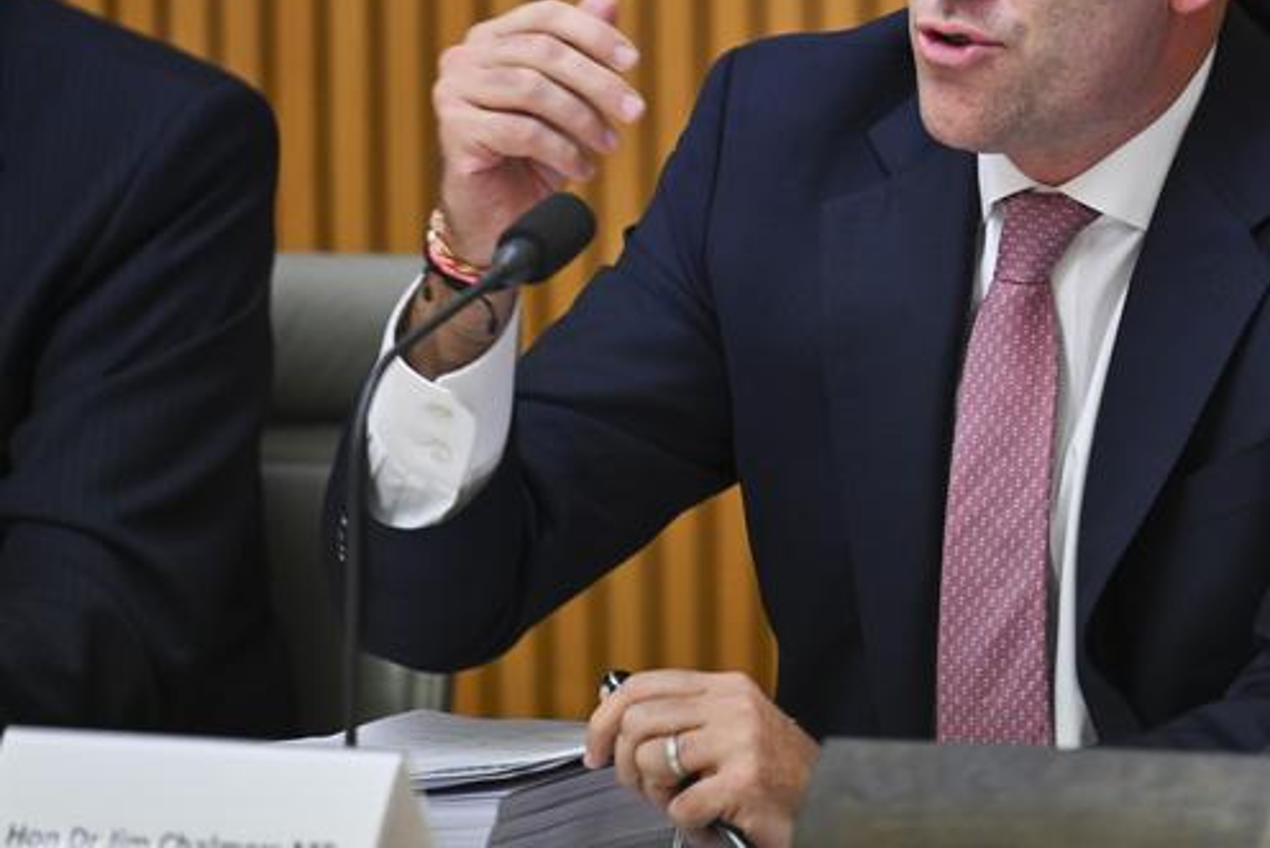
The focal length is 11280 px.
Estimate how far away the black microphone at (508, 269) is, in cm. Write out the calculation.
Opposite edges: (592, 209), (344, 740)
Real size parallel to the image plane ~ 30.5 cm
Apparent size = sqrt((592 - 344)**2 + (740 - 209)**2) = 586 px
Depth = focal length * real size / apparent size = 11280 * 30.5 / 586 = 587.1 cm
